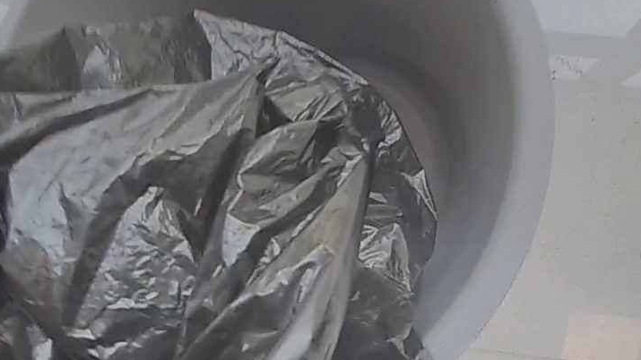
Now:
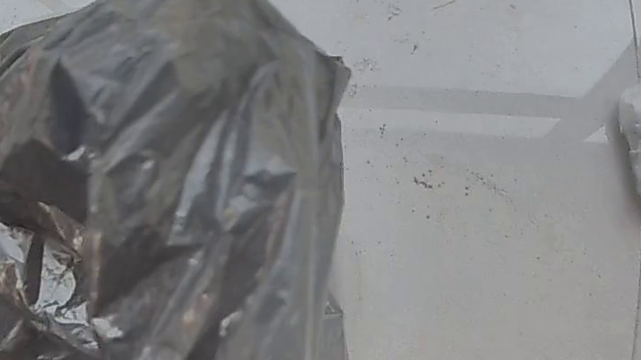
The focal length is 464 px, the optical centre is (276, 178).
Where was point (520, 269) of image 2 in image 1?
[605, 153]
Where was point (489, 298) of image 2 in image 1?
[577, 182]
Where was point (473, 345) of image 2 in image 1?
[562, 228]
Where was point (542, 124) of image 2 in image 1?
[622, 15]
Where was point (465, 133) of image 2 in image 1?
[549, 22]
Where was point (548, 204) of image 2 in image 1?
[630, 91]
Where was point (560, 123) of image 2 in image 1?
[639, 14]
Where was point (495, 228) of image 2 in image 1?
[580, 114]
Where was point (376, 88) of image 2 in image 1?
out of view
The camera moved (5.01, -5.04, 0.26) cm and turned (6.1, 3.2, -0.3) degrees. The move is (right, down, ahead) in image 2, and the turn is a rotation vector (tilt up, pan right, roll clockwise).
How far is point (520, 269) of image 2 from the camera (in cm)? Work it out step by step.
Same point in image 1: (605, 153)
Lens distortion: too large to triangulate
Depth by eye ~ 31.3 cm
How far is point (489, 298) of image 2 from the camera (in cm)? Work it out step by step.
Same point in image 1: (577, 182)
Lens distortion: too large to triangulate
Depth by eye ~ 31.6 cm
